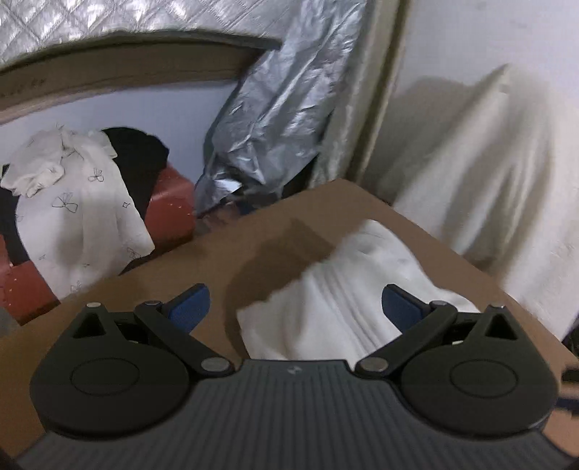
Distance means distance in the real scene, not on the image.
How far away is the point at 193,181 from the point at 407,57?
101.2cm

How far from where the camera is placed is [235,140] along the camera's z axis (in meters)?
0.67

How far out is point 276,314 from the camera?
10.75 inches

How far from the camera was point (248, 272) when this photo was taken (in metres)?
0.40

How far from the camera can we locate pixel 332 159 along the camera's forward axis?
101.2 centimetres

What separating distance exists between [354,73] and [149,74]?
652 mm

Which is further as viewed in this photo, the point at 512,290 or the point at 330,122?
the point at 330,122

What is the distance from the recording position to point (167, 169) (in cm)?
44.8

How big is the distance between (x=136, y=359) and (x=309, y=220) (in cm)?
49.0

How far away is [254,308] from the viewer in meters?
0.32

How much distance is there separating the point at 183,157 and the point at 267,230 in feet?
1.41

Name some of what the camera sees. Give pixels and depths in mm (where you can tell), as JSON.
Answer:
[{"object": "brown table", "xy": [181, 289]}, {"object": "crumpled white garment", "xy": [347, 289], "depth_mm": 260}]

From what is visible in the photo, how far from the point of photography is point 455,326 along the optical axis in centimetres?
8.1

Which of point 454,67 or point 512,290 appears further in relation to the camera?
point 454,67

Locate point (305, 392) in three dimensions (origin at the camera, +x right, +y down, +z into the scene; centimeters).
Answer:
(0.3, 3.6, 5.2)

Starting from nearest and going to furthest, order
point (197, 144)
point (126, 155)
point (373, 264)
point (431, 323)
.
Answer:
point (431, 323), point (373, 264), point (126, 155), point (197, 144)

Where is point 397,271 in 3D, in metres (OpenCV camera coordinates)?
(0.110, 0.044, 0.266)

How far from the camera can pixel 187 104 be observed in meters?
0.62
